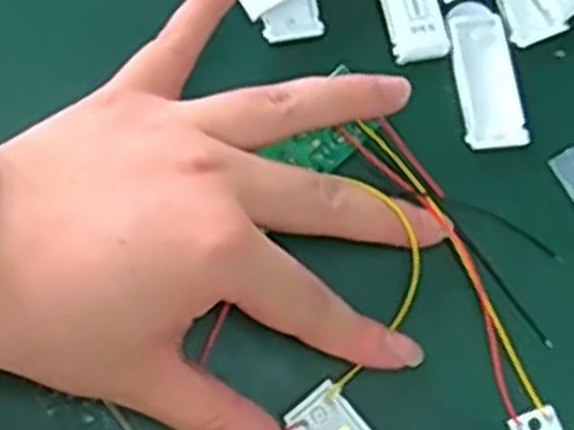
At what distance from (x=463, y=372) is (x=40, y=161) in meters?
0.160

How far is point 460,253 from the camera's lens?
0.340 meters

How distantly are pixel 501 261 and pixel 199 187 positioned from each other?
0.121m

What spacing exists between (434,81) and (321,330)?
107mm

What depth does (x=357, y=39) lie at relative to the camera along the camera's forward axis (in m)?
0.355

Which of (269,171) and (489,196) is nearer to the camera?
(269,171)

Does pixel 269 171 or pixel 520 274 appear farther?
pixel 520 274

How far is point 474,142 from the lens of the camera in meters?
0.353

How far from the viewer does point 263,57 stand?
0.352 m

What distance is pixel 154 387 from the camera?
0.967 ft

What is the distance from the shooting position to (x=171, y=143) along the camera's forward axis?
0.957 feet

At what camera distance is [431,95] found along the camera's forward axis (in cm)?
35.6

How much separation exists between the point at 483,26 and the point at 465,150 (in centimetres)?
5.0

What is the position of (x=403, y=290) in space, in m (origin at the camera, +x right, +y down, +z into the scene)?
(0.039, 0.025, 0.336)

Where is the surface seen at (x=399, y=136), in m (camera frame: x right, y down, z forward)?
(0.040, -0.029, 0.345)

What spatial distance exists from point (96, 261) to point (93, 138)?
0.044 metres

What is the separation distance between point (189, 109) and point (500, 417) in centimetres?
14.7

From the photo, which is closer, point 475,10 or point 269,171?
point 269,171

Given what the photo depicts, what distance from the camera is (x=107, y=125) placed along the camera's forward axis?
297 mm

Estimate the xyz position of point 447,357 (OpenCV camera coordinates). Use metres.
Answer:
(0.054, 0.048, 0.336)

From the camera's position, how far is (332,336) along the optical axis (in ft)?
1.031
